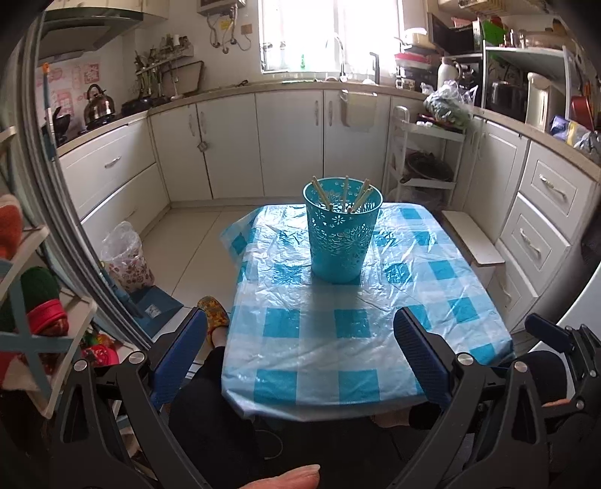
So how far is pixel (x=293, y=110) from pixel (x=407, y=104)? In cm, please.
63.3 cm
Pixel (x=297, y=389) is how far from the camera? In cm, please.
25.9 cm
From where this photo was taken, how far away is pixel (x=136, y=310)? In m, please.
0.628 m
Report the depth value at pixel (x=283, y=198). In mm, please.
1452 mm
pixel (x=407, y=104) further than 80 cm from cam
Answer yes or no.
yes
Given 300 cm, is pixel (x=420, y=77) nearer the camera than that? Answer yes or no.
yes
